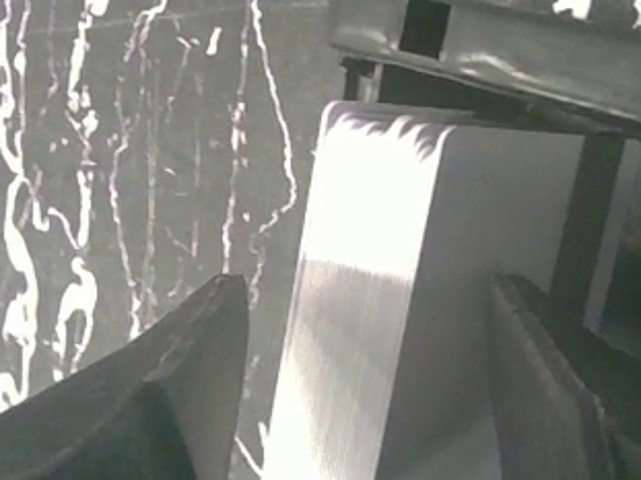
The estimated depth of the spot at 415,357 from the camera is 14.5 cm.
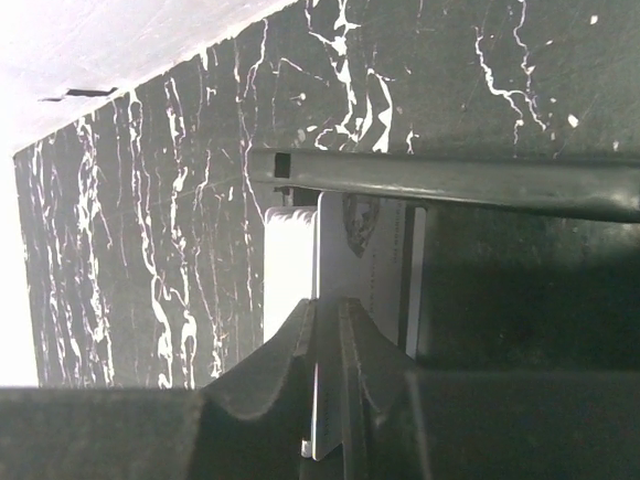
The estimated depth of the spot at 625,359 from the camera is 14.2 cm.
